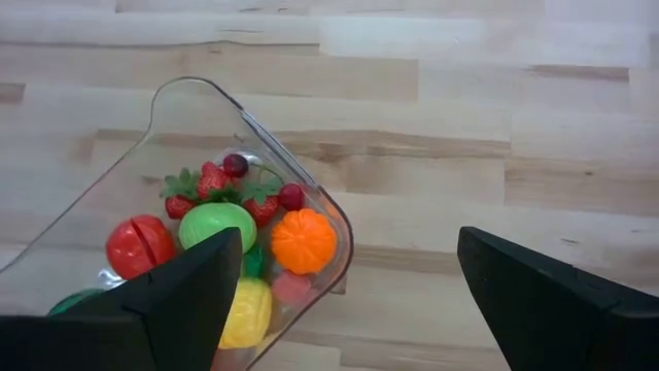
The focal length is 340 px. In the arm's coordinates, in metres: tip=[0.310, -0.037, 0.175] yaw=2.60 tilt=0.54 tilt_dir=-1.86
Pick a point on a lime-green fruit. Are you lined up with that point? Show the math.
Lime-green fruit: at (209, 217)
Where the gripper would land: (373, 240)
Gap right in the image ≈ -0.125 m
Gap up in the image ≈ 0.017 m
Image right, in the arm's axes = (cos(yaw), sin(yaw)) = (cos(2.60), sin(2.60)) = (-0.857, 0.516)
Image up, in the arm's axes = (-sin(yaw), cos(yaw)) = (-0.516, -0.857)
Move = gap right × image right + gap up × image up = -0.125 × (-0.857, 0.516) + 0.017 × (-0.516, -0.857) = (0.098, -0.079) m
New position = tip + move = (0.310, -0.037) + (0.098, -0.079) = (0.408, -0.116) m
Distance to move = √(0.098² + (-0.079)²) = 0.126 m
Lined up (within 0.02 m)? 0.126 ≥ 0.02, so no
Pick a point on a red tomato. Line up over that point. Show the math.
Red tomato: at (140, 247)
Where the gripper would land: (373, 240)
Gap right in the image ≈ -0.187 m
Gap up in the image ≈ -0.006 m
Image right, in the arm's axes = (cos(yaw), sin(yaw)) = (cos(2.60), sin(2.60)) = (-0.857, 0.516)
Image up, in the arm's axes = (-sin(yaw), cos(yaw)) = (-0.516, -0.857)
Move = gap right × image right + gap up × image up = -0.187 × (-0.857, 0.516) + (-0.006) × (-0.516, -0.857) = (0.163, -0.091) m
New position = tip + move = (0.310, -0.037) + (0.163, -0.091) = (0.473, -0.128) m
Distance to move = √(0.163² + (-0.091)²) = 0.187 m
Already lined up (within 0.02 m)? 0.187 ≥ 0.02, so no
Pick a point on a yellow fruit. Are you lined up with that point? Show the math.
Yellow fruit: at (248, 319)
Where the gripper would land: (373, 240)
Gap right in the image ≈ -0.091 m
Gap up in the image ≈ -0.058 m
Image right, in the arm's axes = (cos(yaw), sin(yaw)) = (cos(2.60), sin(2.60)) = (-0.857, 0.516)
Image up, in the arm's axes = (-sin(yaw), cos(yaw)) = (-0.516, -0.857)
Move = gap right × image right + gap up × image up = -0.091 × (-0.857, 0.516) + (-0.058) × (-0.516, -0.857) = (0.108, 0.003) m
New position = tip + move = (0.310, -0.037) + (0.108, 0.003) = (0.418, -0.034) m
Distance to move = √(0.108² + 0.003²) = 0.108 m
Lined up (within 0.02 m)? 0.108 ≥ 0.02, so no
